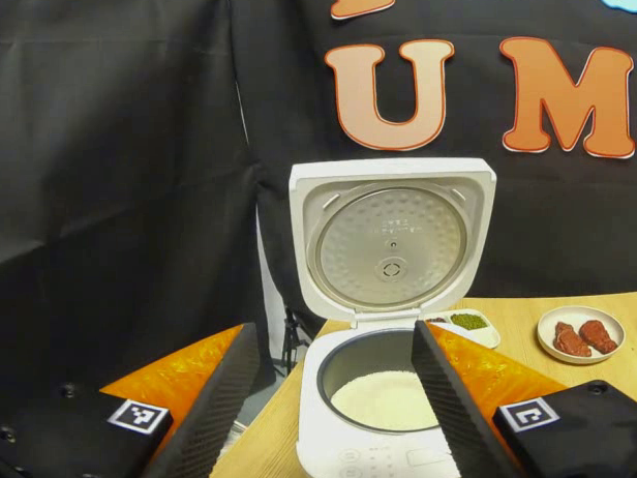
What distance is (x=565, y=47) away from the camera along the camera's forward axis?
46.1 cm

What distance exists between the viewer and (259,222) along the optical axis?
3.518 ft

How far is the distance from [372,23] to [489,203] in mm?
645

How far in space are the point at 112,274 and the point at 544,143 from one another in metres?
0.958

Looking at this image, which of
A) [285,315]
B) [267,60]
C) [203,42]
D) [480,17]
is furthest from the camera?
[285,315]

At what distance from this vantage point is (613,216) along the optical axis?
0.556 meters

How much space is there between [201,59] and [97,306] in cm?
72.2

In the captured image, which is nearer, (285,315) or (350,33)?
(350,33)

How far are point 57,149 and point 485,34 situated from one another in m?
0.901

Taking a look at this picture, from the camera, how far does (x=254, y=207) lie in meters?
1.038

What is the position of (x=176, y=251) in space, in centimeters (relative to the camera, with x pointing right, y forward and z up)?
(-33.5, 73.1, -4.2)

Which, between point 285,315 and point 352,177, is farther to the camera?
point 285,315

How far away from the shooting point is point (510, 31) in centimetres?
50.6

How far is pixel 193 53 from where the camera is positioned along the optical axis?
68.2cm

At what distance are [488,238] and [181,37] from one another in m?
0.963

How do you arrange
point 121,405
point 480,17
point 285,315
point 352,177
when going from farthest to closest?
point 285,315
point 480,17
point 352,177
point 121,405

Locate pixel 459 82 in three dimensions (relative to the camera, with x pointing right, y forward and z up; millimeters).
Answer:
(323, 622, 397)

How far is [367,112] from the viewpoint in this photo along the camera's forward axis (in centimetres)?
76.4

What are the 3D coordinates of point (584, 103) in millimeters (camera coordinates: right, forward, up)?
(593, 494, 316)

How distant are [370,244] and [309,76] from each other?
26.15 inches

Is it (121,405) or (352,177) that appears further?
(352,177)

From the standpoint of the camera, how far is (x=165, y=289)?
70.2 cm

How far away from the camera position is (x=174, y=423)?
2.95 inches
